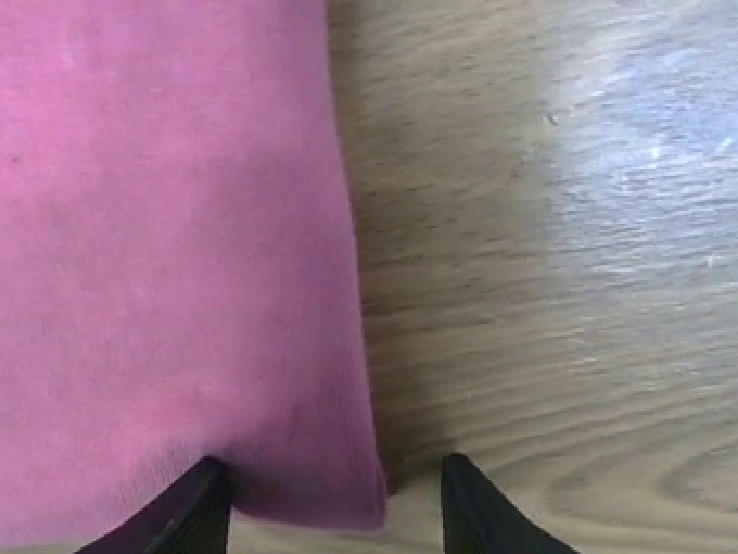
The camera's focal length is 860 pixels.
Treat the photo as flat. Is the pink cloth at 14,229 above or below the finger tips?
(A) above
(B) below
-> (A) above
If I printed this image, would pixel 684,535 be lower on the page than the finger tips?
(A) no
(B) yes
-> (B) yes
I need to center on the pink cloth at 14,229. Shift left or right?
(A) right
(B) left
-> (B) left
